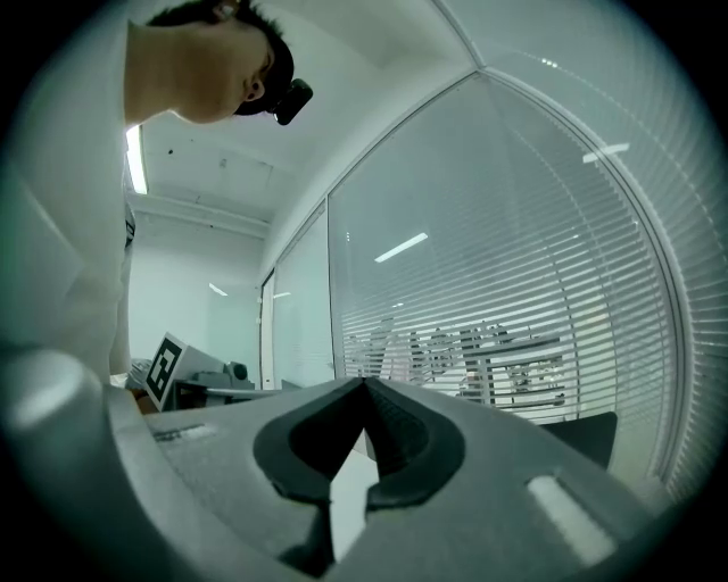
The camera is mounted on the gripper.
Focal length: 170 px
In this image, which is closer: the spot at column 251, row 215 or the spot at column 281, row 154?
spot at column 281, row 154
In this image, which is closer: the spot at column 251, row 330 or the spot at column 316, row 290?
spot at column 316, row 290
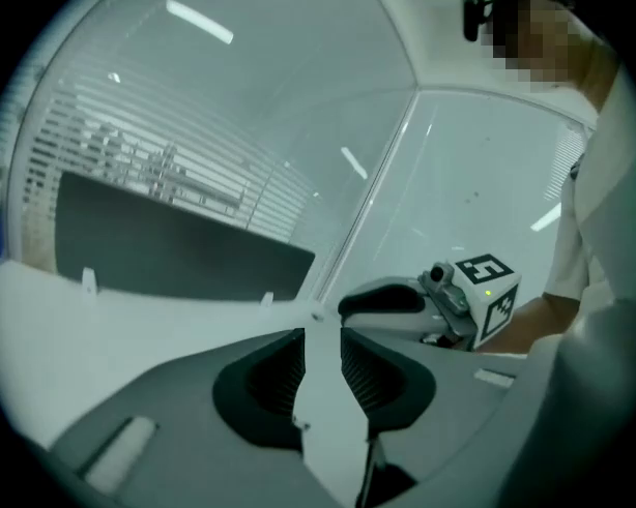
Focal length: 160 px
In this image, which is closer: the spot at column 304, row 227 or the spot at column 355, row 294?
spot at column 355, row 294
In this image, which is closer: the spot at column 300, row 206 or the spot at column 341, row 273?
spot at column 300, row 206
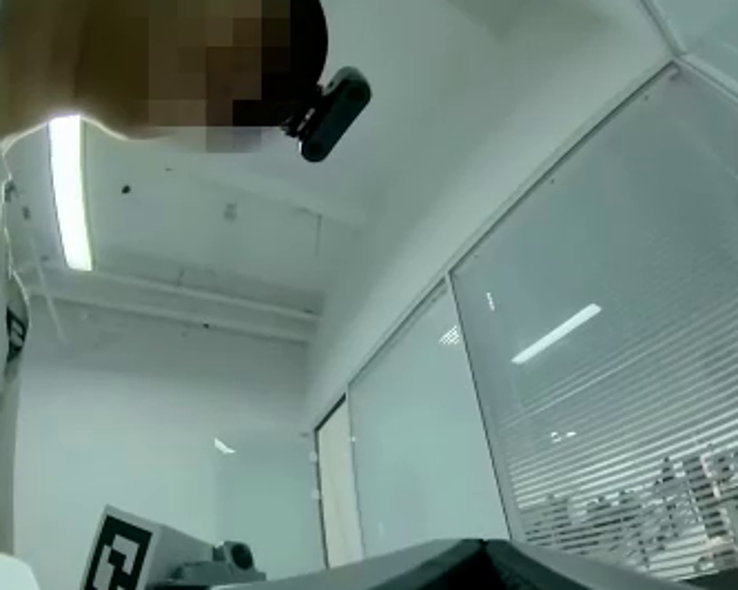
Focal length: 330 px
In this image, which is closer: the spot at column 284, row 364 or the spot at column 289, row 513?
spot at column 289, row 513
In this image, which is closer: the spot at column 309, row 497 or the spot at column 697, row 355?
spot at column 697, row 355
